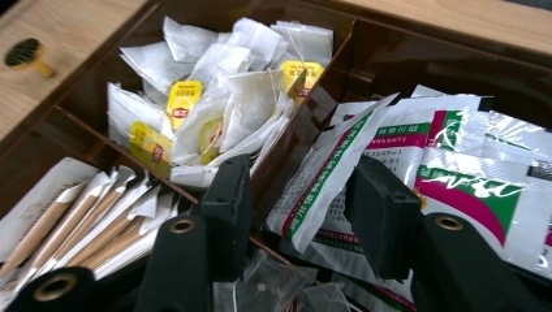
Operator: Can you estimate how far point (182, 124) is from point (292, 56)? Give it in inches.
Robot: My estimate is 3.1 inches.
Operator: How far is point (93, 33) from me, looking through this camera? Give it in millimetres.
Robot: Its depth is about 277 millimetres.
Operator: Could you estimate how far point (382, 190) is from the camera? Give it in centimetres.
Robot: Its depth is about 7.4 centimetres.
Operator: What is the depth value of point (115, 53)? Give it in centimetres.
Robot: Maybe 17.3 centimetres.
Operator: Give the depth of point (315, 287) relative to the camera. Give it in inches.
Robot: The depth is 3.8 inches.
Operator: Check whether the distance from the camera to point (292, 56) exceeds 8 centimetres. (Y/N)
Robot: Y
